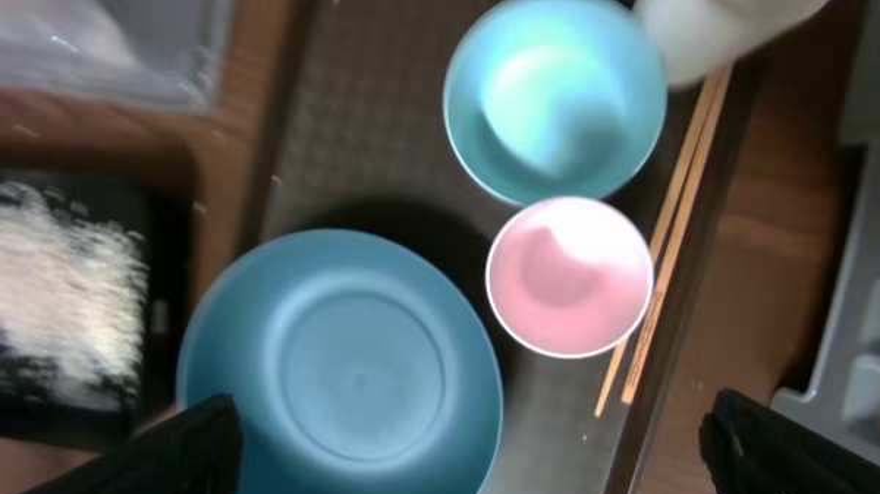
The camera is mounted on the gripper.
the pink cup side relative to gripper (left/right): right
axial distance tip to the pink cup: 149 mm
